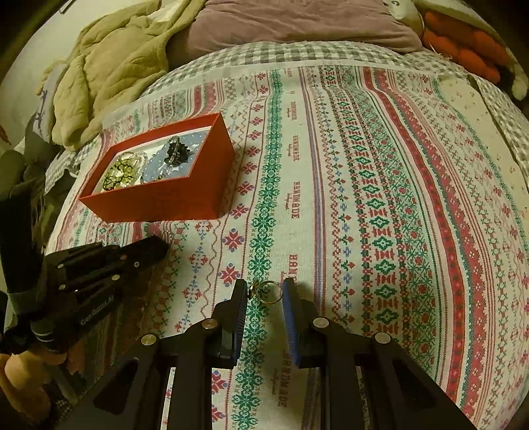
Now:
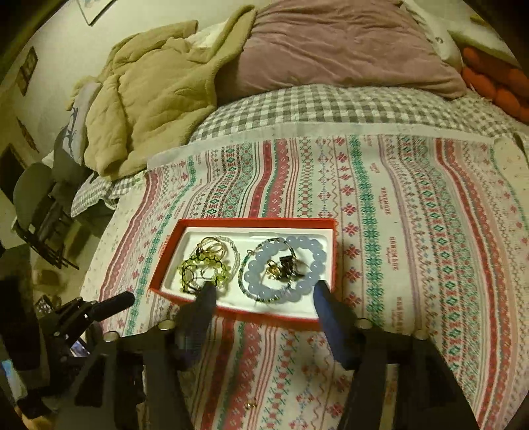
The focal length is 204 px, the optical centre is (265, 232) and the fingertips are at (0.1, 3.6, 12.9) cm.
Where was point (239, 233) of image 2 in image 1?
[151, 144]
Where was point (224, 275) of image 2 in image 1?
[131, 175]
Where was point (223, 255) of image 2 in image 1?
[136, 163]
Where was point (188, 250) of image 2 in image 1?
[112, 165]
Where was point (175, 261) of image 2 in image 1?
[102, 177]
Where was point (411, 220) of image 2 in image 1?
[320, 130]
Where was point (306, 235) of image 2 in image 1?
[198, 132]
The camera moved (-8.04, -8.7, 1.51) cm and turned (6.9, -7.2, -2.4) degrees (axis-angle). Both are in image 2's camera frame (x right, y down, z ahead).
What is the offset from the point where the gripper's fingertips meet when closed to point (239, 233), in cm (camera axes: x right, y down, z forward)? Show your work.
Same point in image 1: (151, 144)
Lens distortion: too large to triangulate
Depth by eye ~ 21.5 cm
Right of the camera = (x - centre x) * depth / focal length = (239 - 265) * 21.5 / 204 = -2.7 cm
Down from the camera = (y - centre y) * depth / focal length = (233 - 232) * 21.5 / 204 = 0.1 cm
Offset = (right, down, depth) - fingertips = (-2.7, 0.1, 21.5) - (0.1, 3.6, 12.9) = (-2.8, -3.5, 8.6) cm
Between the fingers? no
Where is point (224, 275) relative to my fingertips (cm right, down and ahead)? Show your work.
Same point in image 1: (131, 175)
Lens distortion: too large to triangulate
Depth by eye ~ 19.3 cm
Right of the camera = (x - centre x) * depth / focal length = (224 - 265) * 19.3 / 204 = -3.9 cm
Down from the camera = (y - centre y) * depth / focal length = (275 - 232) * 19.3 / 204 = 4.1 cm
Offset = (right, down, depth) - fingertips = (-3.9, 4.1, 19.3) - (0.1, 3.6, 12.9) = (-4.0, 0.5, 6.4) cm
Between the fingers? no
